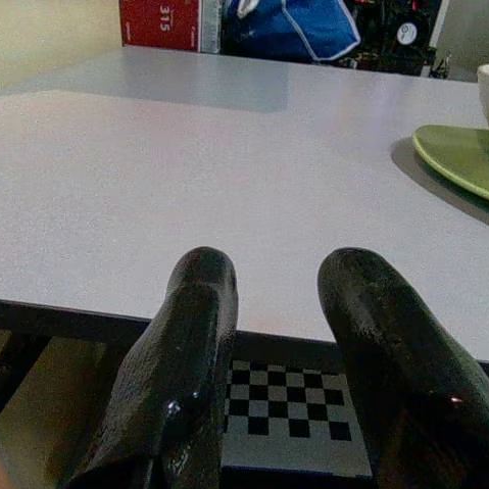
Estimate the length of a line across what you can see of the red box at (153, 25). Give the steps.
Actual size ~ 14.4 cm
Endpoints: (121, 25), (198, 25)
Size in pixels = 198 - 121 = 77 px
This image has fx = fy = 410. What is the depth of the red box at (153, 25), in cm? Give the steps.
Depth = focal length * actual size / size in pixels = 410 * 14.4 / 77 = 76.7 cm
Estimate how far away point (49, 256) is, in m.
0.19
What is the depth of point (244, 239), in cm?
21.6
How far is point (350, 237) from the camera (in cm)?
22.7
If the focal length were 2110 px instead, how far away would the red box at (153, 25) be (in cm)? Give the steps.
Depth = focal length * actual size / size in pixels = 2110 * 14.4 / 77 = 394.6 cm
